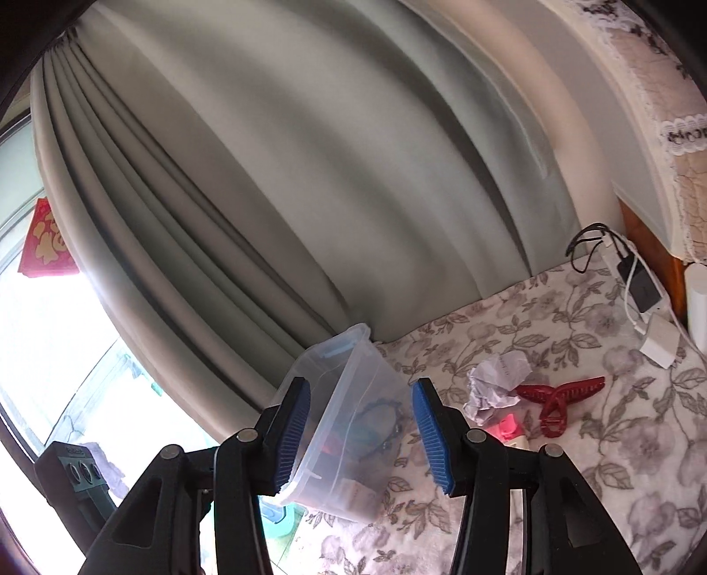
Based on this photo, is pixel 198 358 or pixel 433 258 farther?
pixel 433 258

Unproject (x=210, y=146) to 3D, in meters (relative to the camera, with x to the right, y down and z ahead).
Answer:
(-0.303, -0.338, 0.422)

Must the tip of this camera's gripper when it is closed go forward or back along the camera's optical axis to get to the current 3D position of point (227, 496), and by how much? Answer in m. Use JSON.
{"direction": "back", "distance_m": 0.079}

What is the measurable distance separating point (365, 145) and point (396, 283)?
10.57 inches

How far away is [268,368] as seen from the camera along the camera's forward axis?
0.538 meters

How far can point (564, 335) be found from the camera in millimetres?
308

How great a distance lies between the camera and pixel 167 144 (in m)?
0.428

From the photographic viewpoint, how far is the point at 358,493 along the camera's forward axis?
0.304m

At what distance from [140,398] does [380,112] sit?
1517mm

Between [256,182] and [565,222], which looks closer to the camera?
[565,222]

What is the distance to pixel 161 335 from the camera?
36.0cm

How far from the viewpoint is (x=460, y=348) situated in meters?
0.466

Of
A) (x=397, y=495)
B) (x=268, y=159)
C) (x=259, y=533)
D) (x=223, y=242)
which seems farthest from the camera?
(x=223, y=242)

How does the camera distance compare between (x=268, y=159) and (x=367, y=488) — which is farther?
(x=268, y=159)

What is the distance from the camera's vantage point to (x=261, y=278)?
57.9 centimetres

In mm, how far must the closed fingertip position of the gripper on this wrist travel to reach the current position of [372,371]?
280

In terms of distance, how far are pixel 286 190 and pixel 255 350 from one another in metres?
0.320

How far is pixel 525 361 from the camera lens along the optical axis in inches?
11.21

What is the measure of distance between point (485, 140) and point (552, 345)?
302 mm

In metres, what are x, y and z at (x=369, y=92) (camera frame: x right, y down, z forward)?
(0.015, -0.299, 0.284)

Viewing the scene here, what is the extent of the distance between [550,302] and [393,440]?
341mm

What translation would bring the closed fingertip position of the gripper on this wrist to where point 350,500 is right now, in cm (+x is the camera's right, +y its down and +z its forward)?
(-1.1, 20.9, 16.2)

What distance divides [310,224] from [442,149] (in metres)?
0.265

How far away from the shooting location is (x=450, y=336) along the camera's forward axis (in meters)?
0.514

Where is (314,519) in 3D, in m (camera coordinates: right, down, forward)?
(-0.075, 0.361, 0.366)

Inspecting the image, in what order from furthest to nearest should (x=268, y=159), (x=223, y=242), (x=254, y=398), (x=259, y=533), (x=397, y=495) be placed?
(x=223, y=242)
(x=254, y=398)
(x=268, y=159)
(x=397, y=495)
(x=259, y=533)

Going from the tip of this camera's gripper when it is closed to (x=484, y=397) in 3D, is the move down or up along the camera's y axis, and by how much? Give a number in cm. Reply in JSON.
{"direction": "down", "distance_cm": 6.3}
